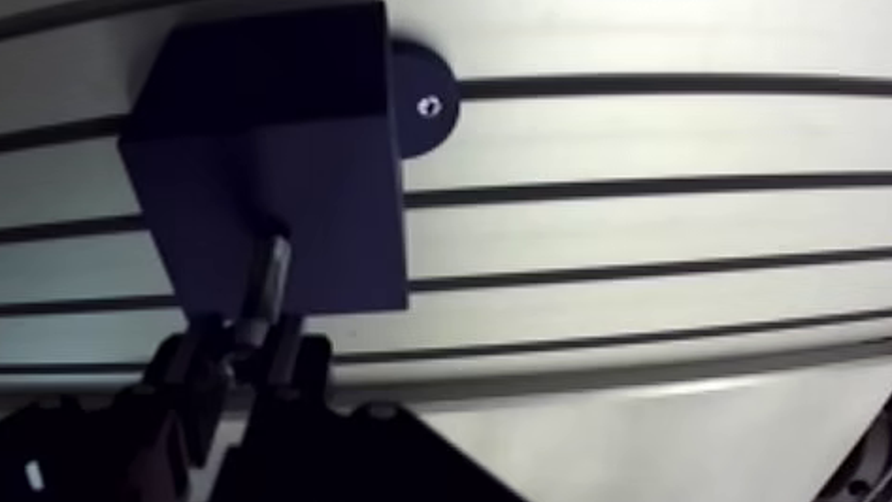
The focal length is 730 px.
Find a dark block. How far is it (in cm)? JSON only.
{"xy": [257, 146], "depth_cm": 18.7}
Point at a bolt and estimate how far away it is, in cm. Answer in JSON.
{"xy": [429, 104], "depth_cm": 24.4}
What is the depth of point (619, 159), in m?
0.274
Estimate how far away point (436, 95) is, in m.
0.243
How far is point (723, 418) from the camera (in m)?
0.391
